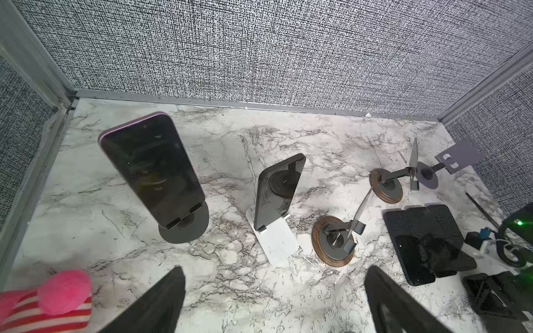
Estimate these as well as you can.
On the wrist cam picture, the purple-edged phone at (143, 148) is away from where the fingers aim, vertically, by 1.6 cm up.
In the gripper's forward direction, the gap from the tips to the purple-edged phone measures 13.4 cm.
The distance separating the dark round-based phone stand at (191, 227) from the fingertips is 28.3 cm.
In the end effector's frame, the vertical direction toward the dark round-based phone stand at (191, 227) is down.
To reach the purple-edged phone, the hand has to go left.
